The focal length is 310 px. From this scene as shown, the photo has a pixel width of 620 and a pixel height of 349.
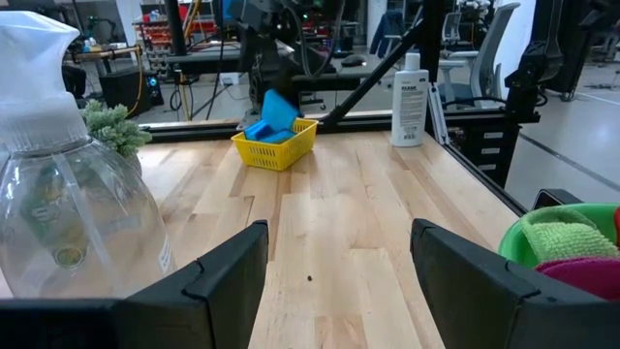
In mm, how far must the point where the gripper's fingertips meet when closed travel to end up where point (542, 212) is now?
138

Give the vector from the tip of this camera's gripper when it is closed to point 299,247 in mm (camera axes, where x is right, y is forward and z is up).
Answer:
(-26, 275, -67)

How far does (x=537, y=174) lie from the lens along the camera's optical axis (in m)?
2.54

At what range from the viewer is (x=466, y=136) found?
0.78 m

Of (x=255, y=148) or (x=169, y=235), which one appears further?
(x=255, y=148)

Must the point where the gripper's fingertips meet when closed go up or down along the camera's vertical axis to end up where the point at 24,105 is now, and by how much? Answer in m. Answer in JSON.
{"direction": "up", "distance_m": 0.053}

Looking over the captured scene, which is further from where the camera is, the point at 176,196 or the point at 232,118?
the point at 232,118

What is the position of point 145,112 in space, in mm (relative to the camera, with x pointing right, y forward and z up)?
(-2600, 4846, 1000)

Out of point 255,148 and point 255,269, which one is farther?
point 255,148

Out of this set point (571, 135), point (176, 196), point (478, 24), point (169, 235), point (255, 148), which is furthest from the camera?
point (478, 24)

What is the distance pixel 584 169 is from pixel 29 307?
3.42 meters

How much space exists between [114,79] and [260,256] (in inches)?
206.00

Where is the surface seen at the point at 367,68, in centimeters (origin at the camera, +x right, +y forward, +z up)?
(22.4, 128.2, 44.6)

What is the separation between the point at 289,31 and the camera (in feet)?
1.65

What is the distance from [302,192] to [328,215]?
0.267ft

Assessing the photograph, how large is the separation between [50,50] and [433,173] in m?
0.52

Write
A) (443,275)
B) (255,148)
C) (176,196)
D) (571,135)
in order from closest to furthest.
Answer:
(443,275)
(176,196)
(255,148)
(571,135)

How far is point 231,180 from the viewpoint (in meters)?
0.56

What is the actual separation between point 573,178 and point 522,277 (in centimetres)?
311.1

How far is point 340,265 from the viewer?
35.3 cm

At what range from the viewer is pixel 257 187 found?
530mm

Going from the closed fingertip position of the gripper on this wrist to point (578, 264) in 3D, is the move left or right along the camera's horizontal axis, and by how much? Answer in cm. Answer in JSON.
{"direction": "right", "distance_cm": 10.5}

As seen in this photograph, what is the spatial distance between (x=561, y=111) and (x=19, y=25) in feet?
16.97

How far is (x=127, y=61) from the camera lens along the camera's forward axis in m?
5.16

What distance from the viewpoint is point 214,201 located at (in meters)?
0.50

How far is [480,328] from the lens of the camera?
69 millimetres

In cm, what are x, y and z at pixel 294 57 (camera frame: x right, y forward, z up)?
(-2.9, 50.9, 19.4)
